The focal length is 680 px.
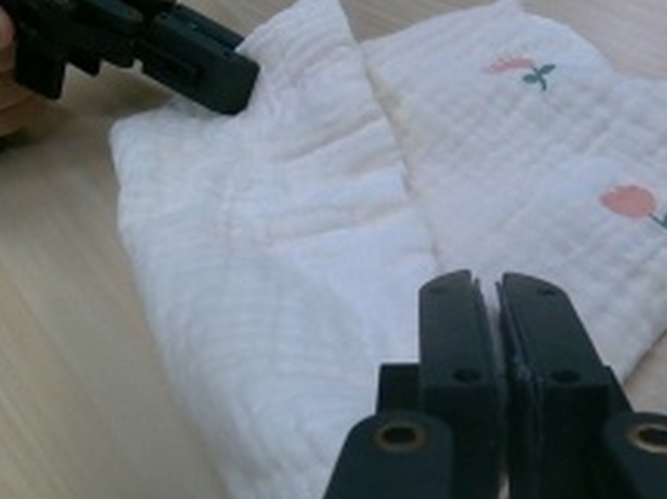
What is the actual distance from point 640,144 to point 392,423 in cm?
17.5

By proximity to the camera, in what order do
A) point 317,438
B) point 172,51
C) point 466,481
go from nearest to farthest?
point 466,481
point 317,438
point 172,51

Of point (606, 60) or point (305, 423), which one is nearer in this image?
point (305, 423)

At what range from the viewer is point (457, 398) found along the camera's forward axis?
75 mm

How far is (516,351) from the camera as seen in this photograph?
8.5 centimetres

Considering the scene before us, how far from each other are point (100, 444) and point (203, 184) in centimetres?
9.5

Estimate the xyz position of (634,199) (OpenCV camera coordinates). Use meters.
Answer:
(0.092, -0.015, 0.196)

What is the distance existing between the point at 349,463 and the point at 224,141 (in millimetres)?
213

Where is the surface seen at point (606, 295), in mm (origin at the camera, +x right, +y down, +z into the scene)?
(75, 13, 176)

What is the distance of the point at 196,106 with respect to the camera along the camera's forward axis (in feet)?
0.935

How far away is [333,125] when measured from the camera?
0.245 metres

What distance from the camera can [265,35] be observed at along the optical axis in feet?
0.925

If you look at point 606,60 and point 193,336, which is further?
point 606,60

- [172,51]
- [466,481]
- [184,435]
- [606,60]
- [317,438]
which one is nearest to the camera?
[466,481]

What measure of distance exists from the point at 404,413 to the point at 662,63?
8.31 inches

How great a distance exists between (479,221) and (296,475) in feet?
0.322

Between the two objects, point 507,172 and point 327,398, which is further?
point 507,172

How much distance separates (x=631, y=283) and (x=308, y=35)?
0.538 ft

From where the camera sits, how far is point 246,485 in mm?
166

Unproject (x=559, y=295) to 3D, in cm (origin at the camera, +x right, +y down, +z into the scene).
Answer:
(3.4, 0.7, 9.8)

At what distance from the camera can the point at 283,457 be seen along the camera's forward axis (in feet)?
0.510

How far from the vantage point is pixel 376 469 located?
6.3cm

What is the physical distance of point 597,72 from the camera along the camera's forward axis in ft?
0.782
